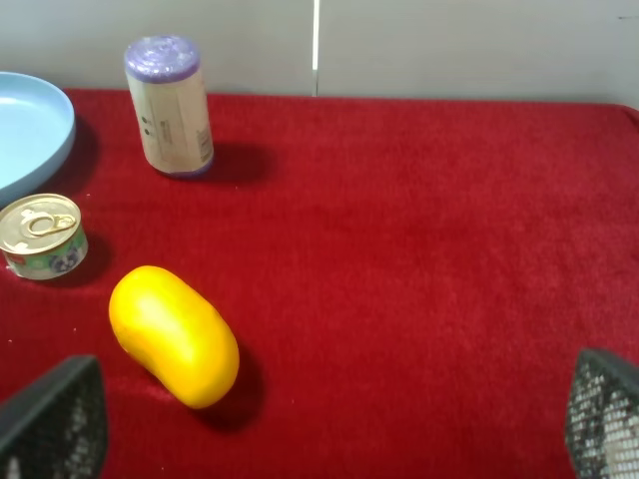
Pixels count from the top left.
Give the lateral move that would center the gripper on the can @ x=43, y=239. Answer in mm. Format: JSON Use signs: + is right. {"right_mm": -213}
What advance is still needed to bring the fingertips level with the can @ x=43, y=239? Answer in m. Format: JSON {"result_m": 0.331}
